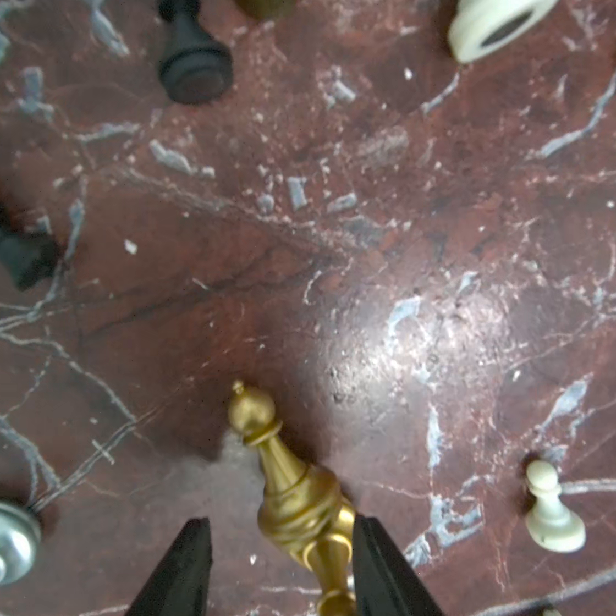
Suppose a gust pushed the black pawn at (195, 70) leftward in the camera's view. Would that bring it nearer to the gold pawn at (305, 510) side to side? No.
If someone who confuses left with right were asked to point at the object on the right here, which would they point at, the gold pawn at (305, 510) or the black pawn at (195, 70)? The black pawn.
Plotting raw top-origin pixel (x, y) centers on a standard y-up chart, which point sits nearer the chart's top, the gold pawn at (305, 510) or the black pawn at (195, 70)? The gold pawn.
